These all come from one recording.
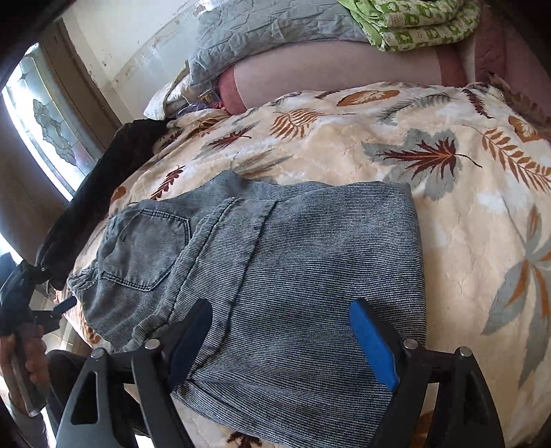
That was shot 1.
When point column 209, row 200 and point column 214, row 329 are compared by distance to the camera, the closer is point column 214, row 329.
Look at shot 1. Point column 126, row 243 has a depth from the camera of 22.0 centimetres.
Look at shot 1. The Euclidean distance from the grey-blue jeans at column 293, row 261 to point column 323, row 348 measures 6.1 centimetres.
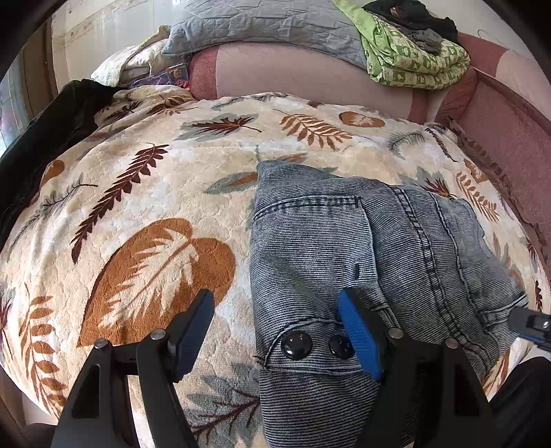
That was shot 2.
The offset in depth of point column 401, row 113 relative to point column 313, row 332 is 42.8 centimetres.
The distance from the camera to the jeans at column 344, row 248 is 12.5 centimetres.
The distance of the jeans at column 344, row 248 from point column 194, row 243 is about 12.5 centimetres.
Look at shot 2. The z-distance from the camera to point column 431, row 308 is 10.5 centimetres.
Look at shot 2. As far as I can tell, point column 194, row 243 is 17.6 centimetres from the camera.
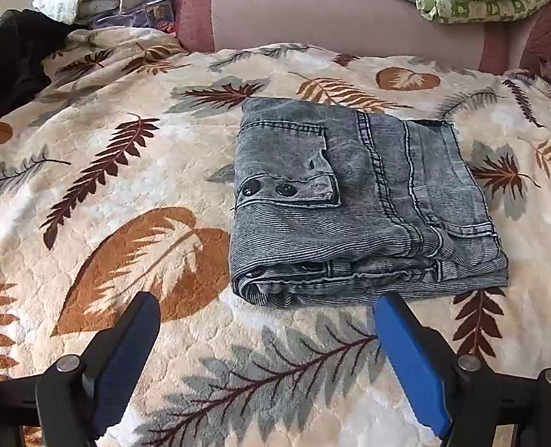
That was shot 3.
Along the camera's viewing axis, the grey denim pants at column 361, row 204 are 23.0 centimetres out.
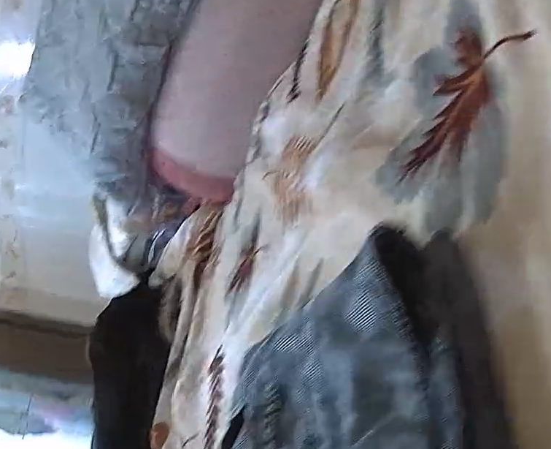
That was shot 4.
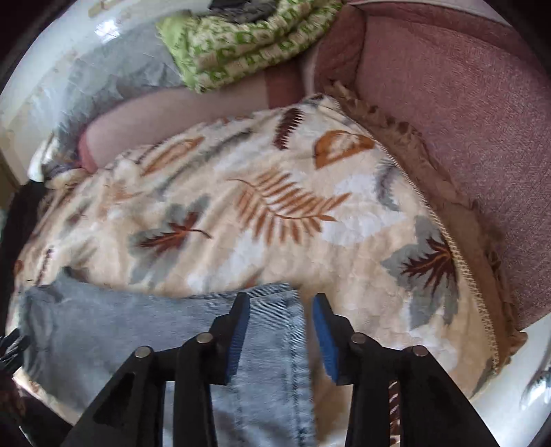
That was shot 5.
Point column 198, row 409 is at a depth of 4.2 centimetres.
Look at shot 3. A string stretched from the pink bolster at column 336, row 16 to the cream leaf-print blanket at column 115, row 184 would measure 55.5 centimetres.
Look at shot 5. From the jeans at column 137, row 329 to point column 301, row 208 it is 25.9 centimetres.
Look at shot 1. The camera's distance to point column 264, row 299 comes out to 13.2 centimetres.
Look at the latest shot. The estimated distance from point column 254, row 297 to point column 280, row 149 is 27.6 centimetres.
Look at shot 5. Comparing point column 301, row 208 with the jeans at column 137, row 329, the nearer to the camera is the jeans at column 137, row 329.
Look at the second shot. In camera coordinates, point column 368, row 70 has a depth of 41.2 centimetres.
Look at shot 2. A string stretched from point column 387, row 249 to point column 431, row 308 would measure 5.2 centimetres.
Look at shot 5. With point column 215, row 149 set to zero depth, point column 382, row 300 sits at -19.4 centimetres.
